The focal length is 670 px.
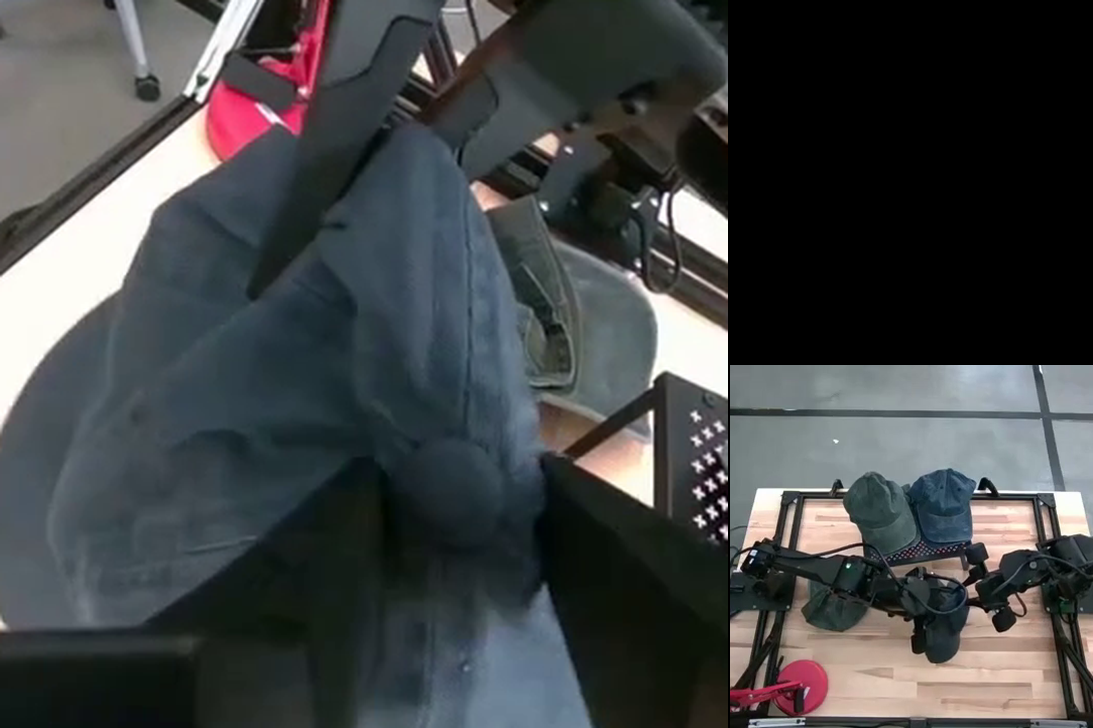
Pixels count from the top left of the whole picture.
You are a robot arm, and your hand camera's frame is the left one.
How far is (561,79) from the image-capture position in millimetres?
108

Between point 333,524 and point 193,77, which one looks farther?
point 193,77

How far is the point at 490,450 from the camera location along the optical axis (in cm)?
9.4

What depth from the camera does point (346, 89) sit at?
0.107m

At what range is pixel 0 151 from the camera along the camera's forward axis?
1554mm

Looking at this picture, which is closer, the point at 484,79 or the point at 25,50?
the point at 484,79

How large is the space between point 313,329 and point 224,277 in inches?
0.96

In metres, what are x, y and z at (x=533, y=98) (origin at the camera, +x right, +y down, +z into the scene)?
(0.028, -0.044, 0.109)

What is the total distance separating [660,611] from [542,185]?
637 millimetres

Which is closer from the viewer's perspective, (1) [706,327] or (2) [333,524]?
(2) [333,524]

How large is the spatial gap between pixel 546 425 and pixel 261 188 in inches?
17.47

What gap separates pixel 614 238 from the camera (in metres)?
0.646

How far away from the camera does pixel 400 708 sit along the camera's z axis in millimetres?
96

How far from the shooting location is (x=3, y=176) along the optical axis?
1521 mm

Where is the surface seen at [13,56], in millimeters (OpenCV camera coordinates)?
(-880, -773, 1722)

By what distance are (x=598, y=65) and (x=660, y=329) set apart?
0.583m

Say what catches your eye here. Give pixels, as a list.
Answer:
- brim (25, 514)

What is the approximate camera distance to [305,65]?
1.793 feet
